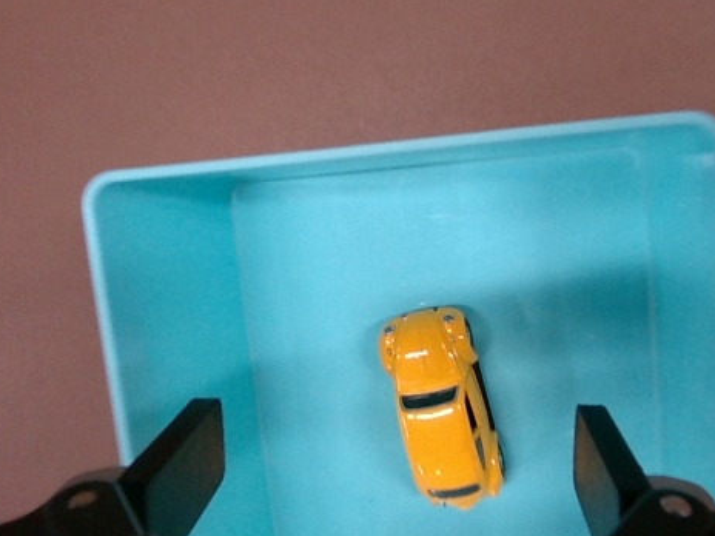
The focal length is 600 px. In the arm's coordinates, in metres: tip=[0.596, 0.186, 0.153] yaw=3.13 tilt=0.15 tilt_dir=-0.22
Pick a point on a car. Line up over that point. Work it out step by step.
Car: pixel (427, 353)
Spot straight below the gripper: (459, 319)
Gap right in the image: about -0.016 m
Gap up in the image: about -0.014 m
Image right, in the arm's axes = (cos(yaw), sin(yaw)) = (cos(3.13), sin(3.13)) = (-1.000, 0.012)
Image up, in the arm's axes = (-sin(yaw), cos(yaw)) = (-0.012, -1.000)
Move = gap right * image right + gap up * image up = -0.016 * (-1.000, 0.012) + (-0.014) * (-0.012, -1.000) = (0.016, 0.014) m
Goal = tip + move = (0.596, 0.186) + (0.016, 0.014) = (0.612, 0.200) m
Length of the move = sqrt(0.016^2 + 0.014^2) = 0.021 m
Already lined up (within 0.02 m)? 0.021 >= 0.02, so no
